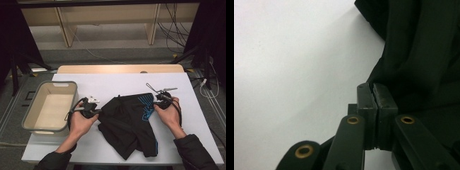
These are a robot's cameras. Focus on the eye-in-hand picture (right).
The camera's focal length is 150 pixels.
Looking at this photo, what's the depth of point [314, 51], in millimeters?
Approx. 178 mm
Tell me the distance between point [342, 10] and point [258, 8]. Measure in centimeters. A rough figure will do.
Approx. 11 cm
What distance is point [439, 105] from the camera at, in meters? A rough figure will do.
Approx. 0.14 m
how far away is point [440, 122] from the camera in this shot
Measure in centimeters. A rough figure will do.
Approx. 13 cm
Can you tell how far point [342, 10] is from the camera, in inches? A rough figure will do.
Approx. 8 in
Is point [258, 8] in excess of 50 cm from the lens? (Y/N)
N
